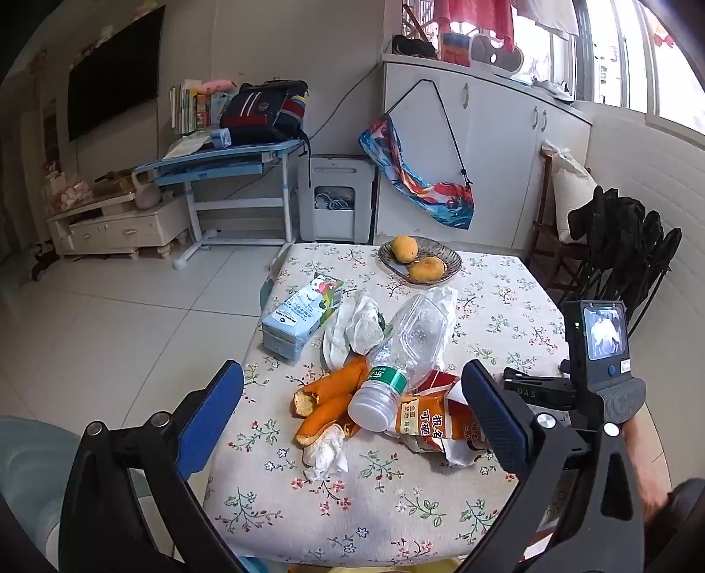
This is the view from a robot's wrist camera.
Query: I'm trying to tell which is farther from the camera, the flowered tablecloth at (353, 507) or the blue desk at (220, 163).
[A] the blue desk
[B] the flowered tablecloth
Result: [A]
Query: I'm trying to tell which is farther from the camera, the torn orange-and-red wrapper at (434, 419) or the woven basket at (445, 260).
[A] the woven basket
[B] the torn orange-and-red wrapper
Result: [A]
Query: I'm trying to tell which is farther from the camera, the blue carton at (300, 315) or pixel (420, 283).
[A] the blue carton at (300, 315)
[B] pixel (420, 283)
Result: [B]
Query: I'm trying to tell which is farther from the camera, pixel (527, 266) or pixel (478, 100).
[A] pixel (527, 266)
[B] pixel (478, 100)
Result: [A]
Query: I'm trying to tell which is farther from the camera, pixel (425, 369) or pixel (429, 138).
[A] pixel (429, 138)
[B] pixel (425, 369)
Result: [A]
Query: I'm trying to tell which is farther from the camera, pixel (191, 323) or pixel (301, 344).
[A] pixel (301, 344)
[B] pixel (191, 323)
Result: [B]
